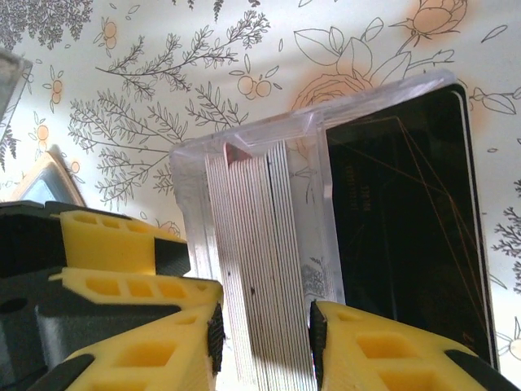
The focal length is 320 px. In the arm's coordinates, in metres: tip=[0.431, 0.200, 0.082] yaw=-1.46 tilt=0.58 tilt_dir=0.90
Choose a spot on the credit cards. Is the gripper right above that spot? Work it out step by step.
Credit cards: at (269, 269)
Where the gripper would land: (281, 302)
Offset right in the picture ≈ -0.005 m
Offset up in the picture ≈ 0.011 m
Picture right, in the arm's axes = (cos(yaw), sin(yaw)) = (cos(-1.46), sin(-1.46)) = (0.111, -0.994)
Picture up, in the arm's axes = (-sin(yaw), cos(yaw)) = (0.994, 0.111)
Move = offset right * picture right + offset up * picture up = -0.005 * (0.111, -0.994) + 0.011 * (0.994, 0.111) = (0.010, 0.006) m
New position = tip + move = (0.431, 0.200) + (0.010, 0.006) = (0.441, 0.206) m
Length of the move = sqrt(0.010^2 + 0.006^2) = 0.012 m
Lined up (within 0.02 m)? 0.012 < 0.02, so yes
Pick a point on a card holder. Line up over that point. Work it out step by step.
Card holder: at (45, 175)
Where the gripper would land: (281, 302)
Offset right in the picture ≈ -0.208 m
Offset up in the picture ≈ 0.047 m
Picture right, in the arm's axes = (cos(yaw), sin(yaw)) = (cos(-1.46), sin(-1.46)) = (0.111, -0.994)
Picture up, in the arm's axes = (-sin(yaw), cos(yaw)) = (0.994, 0.111)
Move = offset right * picture right + offset up * picture up = -0.208 * (0.111, -0.994) + 0.047 * (0.994, 0.111) = (0.024, 0.212) m
New position = tip + move = (0.431, 0.200) + (0.024, 0.212) = (0.455, 0.412) m
Length of the move = sqrt(0.024^2 + 0.212^2) = 0.213 m
Lined up to begin with (within 0.02 m)? 0.213 >= 0.02, so no
